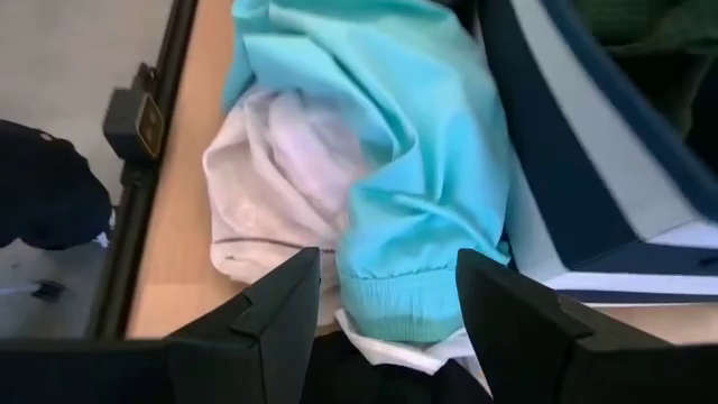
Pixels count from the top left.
Query: How would you describe where the turquoise garment at (415, 146) is, relative to the fingers, on all three gripper axes (centimetres)? Answer in a sentence.
Result: Move the gripper 2 cm to the right, 2 cm up and 9 cm forward.
